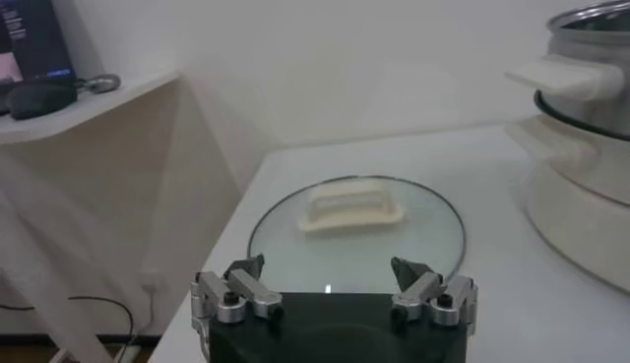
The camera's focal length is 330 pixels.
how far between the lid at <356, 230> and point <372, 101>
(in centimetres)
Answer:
Estimated: 32.4 cm.
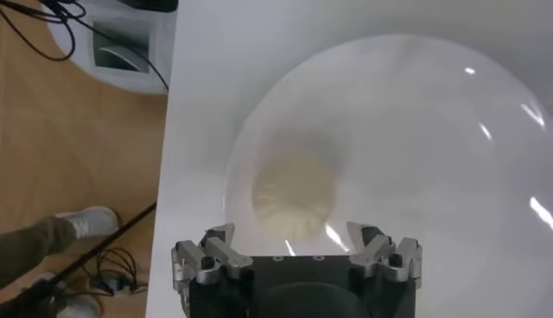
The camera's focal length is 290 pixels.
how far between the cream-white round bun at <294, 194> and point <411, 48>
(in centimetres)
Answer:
Estimated: 16.8 cm.
